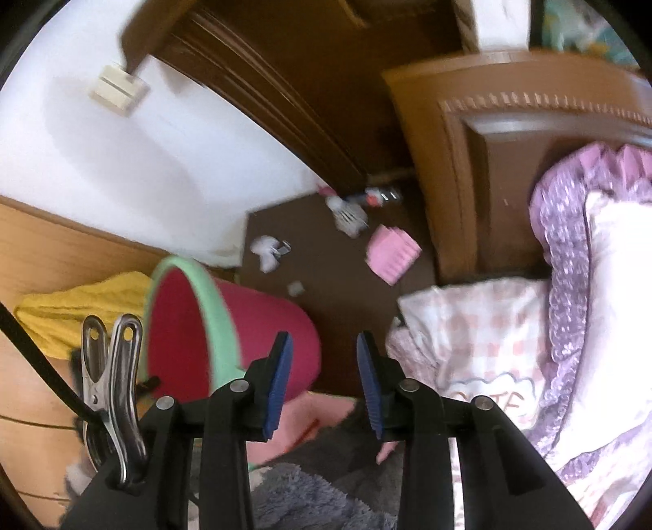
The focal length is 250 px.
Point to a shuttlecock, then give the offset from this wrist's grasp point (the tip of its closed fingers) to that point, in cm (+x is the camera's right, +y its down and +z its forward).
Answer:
(350, 214), offset (3.9, -13.8, 29.6)

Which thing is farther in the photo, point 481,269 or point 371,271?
point 371,271

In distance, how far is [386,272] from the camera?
396mm

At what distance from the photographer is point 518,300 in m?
0.26

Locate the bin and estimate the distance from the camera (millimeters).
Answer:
(228, 321), 238 millimeters

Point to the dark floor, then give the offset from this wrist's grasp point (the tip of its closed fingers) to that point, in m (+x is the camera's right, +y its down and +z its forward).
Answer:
(326, 277), offset (-0.003, -0.028, 0.346)

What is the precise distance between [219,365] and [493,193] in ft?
1.07

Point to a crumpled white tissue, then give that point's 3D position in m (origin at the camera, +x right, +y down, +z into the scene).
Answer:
(265,248), at (-0.136, -0.054, 0.539)

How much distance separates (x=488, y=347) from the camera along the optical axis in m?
0.26

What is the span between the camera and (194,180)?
0.47m

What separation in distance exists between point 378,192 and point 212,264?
104.2 centimetres

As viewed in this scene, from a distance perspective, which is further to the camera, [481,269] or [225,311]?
[481,269]

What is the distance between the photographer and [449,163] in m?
0.20

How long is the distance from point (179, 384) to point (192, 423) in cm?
37.3

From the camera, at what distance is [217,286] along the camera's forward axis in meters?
0.26

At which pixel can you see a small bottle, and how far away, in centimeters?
(376, 195), 42.6 centimeters

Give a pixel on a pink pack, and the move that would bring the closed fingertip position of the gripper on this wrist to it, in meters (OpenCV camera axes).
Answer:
(390, 253), offset (0.101, -0.069, 0.262)

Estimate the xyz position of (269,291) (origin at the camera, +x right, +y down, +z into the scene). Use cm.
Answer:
(-12.9, 3.9, 54.6)

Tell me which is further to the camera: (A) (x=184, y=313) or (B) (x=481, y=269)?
(A) (x=184, y=313)

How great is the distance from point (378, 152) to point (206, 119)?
28.0 centimetres

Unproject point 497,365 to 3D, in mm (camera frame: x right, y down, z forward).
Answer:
(216, 116, 248)

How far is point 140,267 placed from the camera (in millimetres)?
860

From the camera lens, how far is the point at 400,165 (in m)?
0.39
